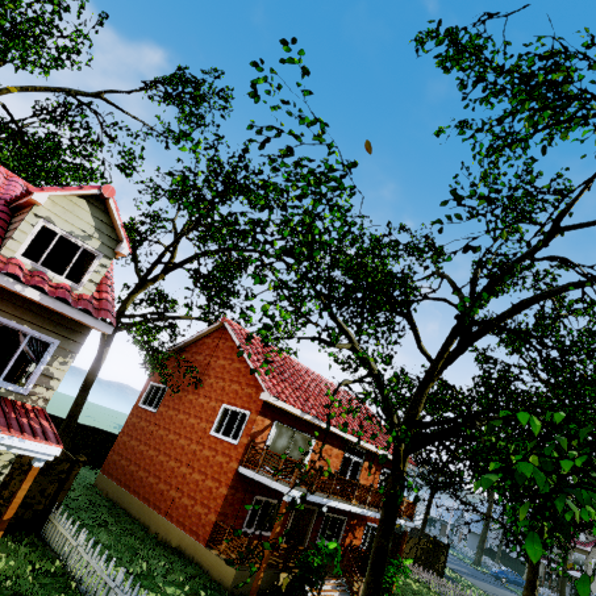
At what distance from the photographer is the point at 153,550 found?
16.6m

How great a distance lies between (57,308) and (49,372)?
5.48 ft

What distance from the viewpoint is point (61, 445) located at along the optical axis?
369 inches

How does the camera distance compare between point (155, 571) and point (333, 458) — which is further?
point (333, 458)

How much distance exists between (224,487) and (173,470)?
3.73m

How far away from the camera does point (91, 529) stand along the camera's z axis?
655 inches

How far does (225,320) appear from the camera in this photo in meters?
22.4

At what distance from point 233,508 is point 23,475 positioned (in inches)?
286

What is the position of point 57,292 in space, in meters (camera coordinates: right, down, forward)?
(-5.66, -0.10, 10.77)

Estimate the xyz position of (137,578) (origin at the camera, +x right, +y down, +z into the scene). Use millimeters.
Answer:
(-4794, 8582, 13398)

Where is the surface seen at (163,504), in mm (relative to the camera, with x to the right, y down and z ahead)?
(-5648, 8954, 18847)

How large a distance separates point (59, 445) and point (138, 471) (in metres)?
13.3

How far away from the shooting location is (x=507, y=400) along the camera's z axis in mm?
17315

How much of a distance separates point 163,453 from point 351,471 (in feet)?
36.2

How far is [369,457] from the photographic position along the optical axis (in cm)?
2327

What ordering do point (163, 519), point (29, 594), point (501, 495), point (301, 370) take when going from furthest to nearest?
point (301, 370)
point (163, 519)
point (29, 594)
point (501, 495)

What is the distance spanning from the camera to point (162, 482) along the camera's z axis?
19657mm

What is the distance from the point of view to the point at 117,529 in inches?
687

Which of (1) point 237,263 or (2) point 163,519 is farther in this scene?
(1) point 237,263

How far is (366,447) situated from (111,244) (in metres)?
16.9

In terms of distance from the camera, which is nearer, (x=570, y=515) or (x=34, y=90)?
(x=570, y=515)

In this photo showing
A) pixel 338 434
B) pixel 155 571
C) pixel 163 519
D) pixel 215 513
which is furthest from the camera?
pixel 338 434

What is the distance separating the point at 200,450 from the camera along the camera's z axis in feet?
62.5
